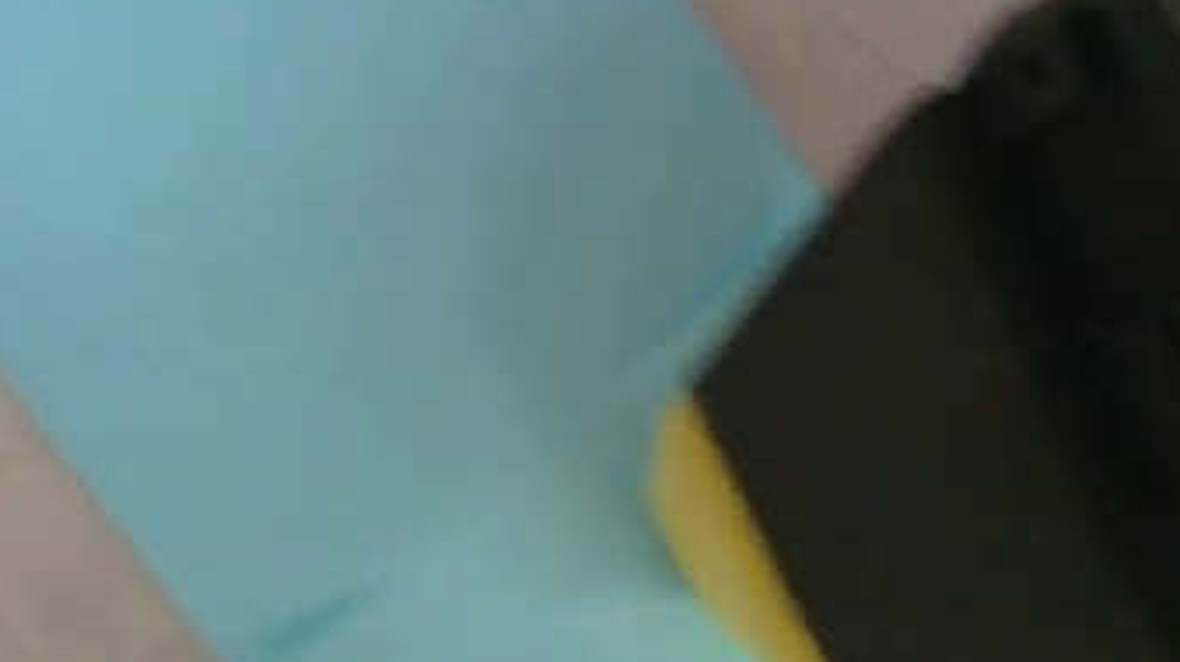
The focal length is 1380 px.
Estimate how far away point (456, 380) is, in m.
0.164
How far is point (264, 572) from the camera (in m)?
0.153
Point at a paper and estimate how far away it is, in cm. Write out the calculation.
Position in the image: (208, 1)
Edges: (195, 622), (791, 161)
Apparent span = √((791 - 195)² + (622 - 161)²) = 753 px
True span ≈ 9.3 cm
Depth = focal length · true span / apparent span = 1380 · 9.3 / 753 = 17.0 cm
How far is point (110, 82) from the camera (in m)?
0.155
